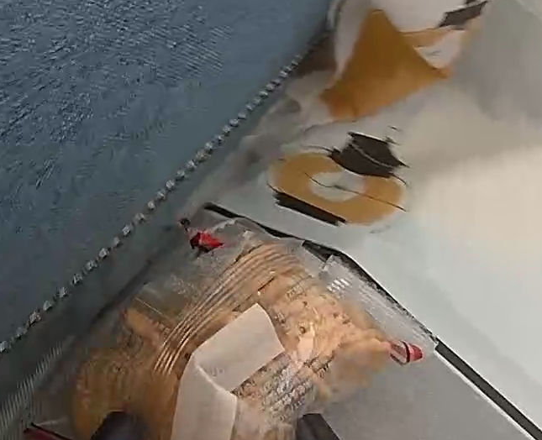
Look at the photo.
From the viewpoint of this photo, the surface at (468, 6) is 9.7 inches away.
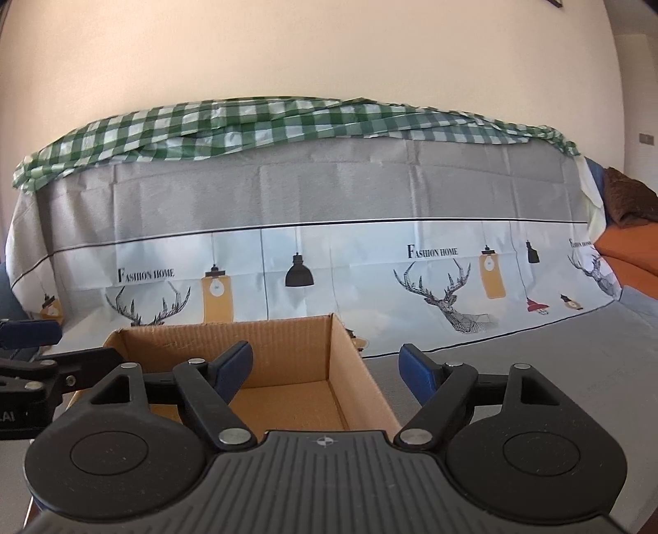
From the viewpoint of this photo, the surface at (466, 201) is 25.7 inches away.
